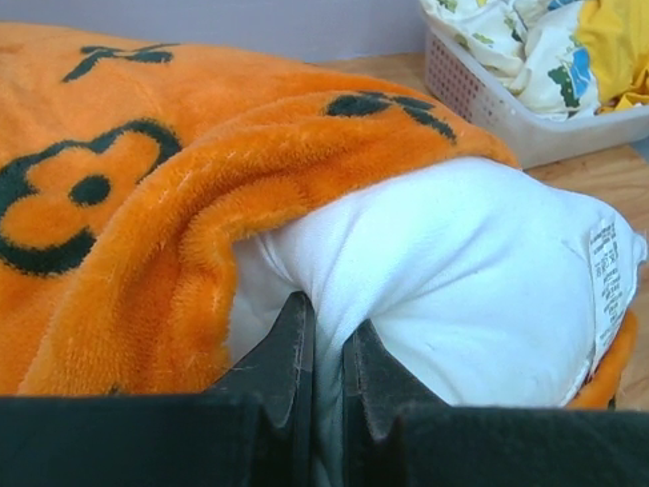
Work out whether the spot at (547,178) or the spot at (412,282) is the more distant one. Answer: The spot at (547,178)
Please report the distance between the lens and the spot at (457,167). I need it in mm. Answer: Approx. 158 mm
For this image, is the spot at (361,114) less than 70 mm away from the camera? True or false? Answer: False
Guess how far the spot at (188,370) is from the lens. I need it in mm. Answer: Approx. 119 mm
In this picture, how far from the camera is the spot at (265,299) (mm)? Answer: Approx. 140 mm
